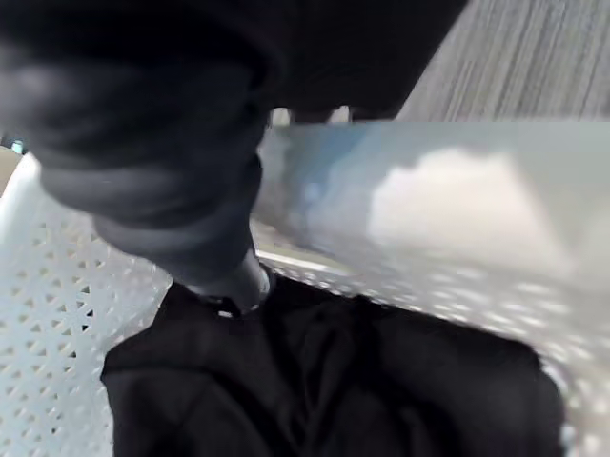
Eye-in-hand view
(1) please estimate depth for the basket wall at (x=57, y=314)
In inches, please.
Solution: 5.4 inches.
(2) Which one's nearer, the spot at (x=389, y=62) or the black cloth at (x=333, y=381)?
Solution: The spot at (x=389, y=62).
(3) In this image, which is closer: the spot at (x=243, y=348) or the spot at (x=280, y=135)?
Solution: The spot at (x=280, y=135).
